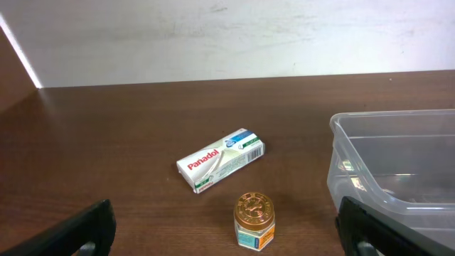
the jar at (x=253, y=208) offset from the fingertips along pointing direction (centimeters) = 10
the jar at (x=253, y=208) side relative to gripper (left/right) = right
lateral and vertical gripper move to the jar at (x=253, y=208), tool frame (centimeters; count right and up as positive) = (2, -10)
